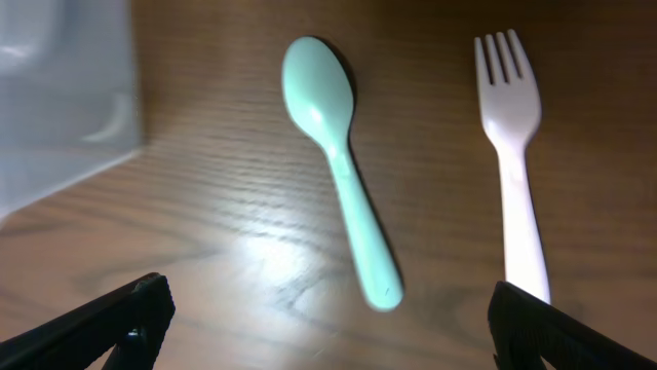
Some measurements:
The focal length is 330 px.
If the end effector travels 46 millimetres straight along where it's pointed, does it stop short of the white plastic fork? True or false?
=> True.
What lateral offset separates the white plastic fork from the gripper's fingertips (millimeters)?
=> 87 right
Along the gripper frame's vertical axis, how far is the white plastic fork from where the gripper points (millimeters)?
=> 41 up
